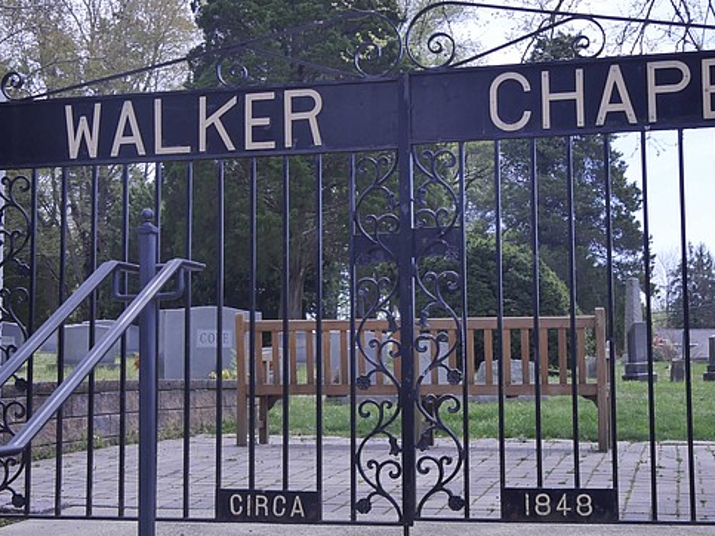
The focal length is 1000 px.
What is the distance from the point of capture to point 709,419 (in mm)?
9880

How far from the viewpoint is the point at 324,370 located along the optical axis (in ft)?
30.1

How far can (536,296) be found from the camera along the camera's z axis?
14.8 feet

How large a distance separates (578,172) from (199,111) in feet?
90.3

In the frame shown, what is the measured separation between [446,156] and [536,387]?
1.10 m

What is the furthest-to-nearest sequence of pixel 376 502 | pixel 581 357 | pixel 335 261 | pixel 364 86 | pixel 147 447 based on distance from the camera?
pixel 335 261 → pixel 581 357 → pixel 376 502 → pixel 364 86 → pixel 147 447

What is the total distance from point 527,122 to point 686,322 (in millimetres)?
1106

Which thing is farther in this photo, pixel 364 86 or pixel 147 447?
pixel 364 86

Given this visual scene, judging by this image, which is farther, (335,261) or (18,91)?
(335,261)

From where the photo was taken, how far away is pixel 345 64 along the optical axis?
24.3 meters

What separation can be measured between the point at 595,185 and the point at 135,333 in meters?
18.6

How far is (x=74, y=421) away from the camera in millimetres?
7922

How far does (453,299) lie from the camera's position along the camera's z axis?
15.9m

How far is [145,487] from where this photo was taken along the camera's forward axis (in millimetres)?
3390

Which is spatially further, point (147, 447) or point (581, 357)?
point (581, 357)

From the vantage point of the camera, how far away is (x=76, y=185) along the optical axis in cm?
2687

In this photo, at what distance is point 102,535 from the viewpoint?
466 centimetres

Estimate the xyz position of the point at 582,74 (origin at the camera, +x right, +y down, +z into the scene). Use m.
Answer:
(0.97, -0.84, 4.27)

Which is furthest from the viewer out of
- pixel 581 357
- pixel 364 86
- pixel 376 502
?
pixel 581 357

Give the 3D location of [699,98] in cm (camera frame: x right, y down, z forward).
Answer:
(145, -72, 417)

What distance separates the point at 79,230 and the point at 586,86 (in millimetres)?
22494

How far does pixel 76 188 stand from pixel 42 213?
1.29 metres

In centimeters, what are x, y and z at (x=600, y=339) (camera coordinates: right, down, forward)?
(177, 52, 722)
